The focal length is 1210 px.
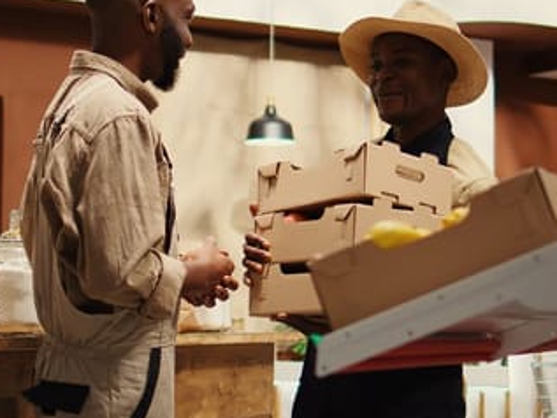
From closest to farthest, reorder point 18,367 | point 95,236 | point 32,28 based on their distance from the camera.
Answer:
point 95,236 < point 18,367 < point 32,28

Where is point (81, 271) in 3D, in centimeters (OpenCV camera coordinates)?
(-35, 11, 215)

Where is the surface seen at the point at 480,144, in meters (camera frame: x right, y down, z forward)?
(1.38, -0.44, 8.30)

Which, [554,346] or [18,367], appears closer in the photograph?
[554,346]

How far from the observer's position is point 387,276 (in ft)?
4.46

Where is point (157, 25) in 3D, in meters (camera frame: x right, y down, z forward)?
(-0.25, -0.37, 2.45)

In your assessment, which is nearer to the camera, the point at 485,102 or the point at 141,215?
the point at 141,215

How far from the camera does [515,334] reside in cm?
185

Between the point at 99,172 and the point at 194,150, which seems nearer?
the point at 99,172

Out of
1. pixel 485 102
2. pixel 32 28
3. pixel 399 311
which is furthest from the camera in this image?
pixel 485 102

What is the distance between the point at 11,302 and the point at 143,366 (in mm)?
612

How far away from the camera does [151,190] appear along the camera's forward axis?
86.8 inches

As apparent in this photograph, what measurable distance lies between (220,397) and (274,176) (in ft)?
2.94

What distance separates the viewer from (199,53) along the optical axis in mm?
7490

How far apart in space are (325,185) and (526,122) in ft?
23.6

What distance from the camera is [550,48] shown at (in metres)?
8.82

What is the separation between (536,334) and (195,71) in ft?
19.0

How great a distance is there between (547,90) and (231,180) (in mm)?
2946

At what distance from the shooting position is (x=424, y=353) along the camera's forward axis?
174cm

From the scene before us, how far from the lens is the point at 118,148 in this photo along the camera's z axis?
2.17 meters

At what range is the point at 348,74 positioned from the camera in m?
8.11

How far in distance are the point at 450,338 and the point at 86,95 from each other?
0.87 meters

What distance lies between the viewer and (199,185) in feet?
24.7
